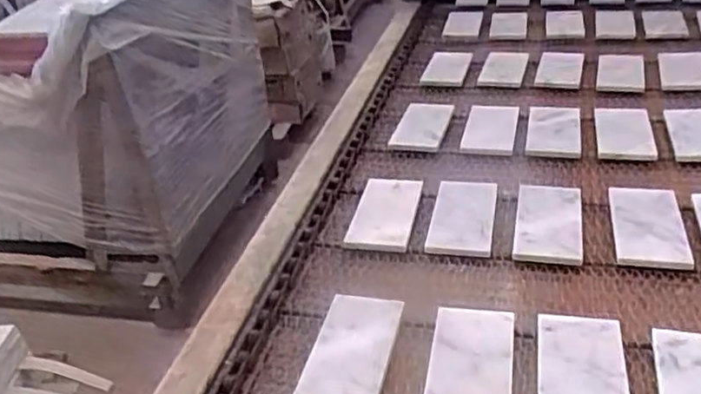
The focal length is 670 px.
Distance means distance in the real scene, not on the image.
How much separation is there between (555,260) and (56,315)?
67.14 inches

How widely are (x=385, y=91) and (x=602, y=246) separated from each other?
570 millimetres

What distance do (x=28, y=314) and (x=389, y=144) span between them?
1.50 metres

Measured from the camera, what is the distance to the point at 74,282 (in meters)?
1.93

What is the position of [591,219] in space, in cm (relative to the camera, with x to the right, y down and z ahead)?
(31.6, 2.9, 87.3)

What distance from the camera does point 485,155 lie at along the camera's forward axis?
103.0 cm

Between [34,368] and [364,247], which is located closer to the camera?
[364,247]

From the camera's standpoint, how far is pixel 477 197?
0.90 meters

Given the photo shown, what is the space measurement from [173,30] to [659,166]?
127.7cm

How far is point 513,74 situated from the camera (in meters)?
1.29

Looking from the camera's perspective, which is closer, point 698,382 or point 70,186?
point 698,382

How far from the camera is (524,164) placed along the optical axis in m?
1.02

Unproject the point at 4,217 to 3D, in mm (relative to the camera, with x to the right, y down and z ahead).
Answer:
(-1100, 65, 2119)

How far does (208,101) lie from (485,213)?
1281mm

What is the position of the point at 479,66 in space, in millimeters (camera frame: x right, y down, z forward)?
(261, -263, 1350)

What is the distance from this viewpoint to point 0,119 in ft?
5.72

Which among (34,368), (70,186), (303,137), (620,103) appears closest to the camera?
(620,103)

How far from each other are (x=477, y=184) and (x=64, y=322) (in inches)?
61.52

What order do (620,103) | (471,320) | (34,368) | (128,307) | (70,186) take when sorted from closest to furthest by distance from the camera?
(471,320) → (620,103) → (34,368) → (70,186) → (128,307)

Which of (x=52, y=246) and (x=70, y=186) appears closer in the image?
(x=70, y=186)

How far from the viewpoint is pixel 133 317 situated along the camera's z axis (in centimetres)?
193.0

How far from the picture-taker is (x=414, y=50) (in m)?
1.42

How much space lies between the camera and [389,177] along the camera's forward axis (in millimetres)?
978
